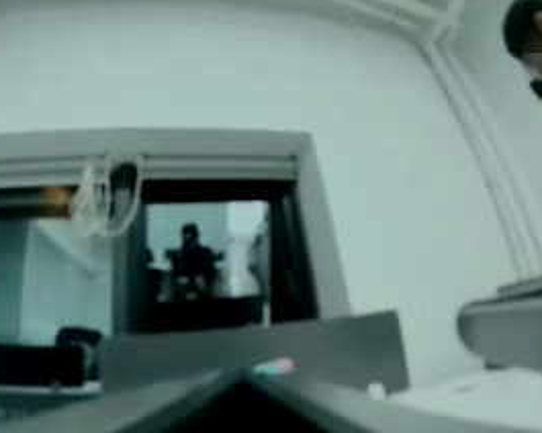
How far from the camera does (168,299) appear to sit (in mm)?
1293

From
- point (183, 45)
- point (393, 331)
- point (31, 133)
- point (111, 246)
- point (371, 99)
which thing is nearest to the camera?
point (393, 331)

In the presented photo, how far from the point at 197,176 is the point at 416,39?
75.98 inches

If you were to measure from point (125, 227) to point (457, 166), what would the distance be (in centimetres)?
165.7

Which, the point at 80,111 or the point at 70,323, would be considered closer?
the point at 80,111

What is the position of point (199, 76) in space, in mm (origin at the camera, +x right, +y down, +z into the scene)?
(-308, -624, 1276)

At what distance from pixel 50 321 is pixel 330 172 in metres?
1.480

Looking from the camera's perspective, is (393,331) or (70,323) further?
(70,323)

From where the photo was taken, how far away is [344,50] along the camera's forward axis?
66.59 inches

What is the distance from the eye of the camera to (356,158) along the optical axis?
4.341 feet

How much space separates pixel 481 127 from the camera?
5.499ft

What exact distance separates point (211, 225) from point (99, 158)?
0.607m

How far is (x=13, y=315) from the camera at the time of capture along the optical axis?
124.1cm

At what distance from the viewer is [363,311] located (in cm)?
102.6

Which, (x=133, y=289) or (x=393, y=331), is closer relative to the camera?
(x=393, y=331)

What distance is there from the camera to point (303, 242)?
135.5 cm

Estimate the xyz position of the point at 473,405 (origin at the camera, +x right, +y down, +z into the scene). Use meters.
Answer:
(0.440, 0.397, 0.543)

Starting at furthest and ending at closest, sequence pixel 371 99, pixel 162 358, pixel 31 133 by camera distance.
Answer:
1. pixel 371 99
2. pixel 31 133
3. pixel 162 358

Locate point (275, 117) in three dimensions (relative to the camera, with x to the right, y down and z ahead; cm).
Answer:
(2.1, -42.2, 128.2)

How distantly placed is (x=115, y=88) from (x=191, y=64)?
14.38 inches

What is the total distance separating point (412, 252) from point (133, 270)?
1114 mm

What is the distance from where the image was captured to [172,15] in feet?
4.745

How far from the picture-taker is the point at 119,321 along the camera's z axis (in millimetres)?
994
